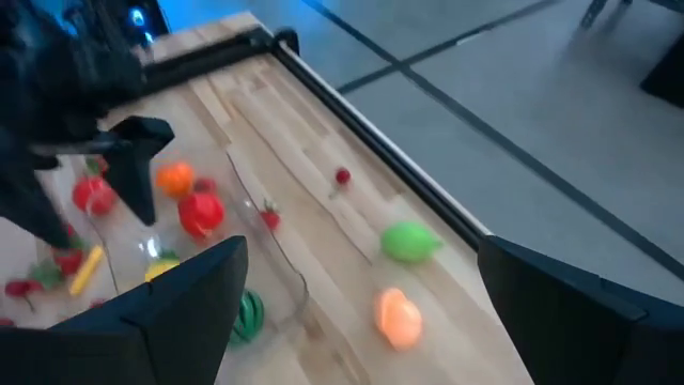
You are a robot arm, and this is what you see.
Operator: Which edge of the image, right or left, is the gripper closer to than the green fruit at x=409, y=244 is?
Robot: left
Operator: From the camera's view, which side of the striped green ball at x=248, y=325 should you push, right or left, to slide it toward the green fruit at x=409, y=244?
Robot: left
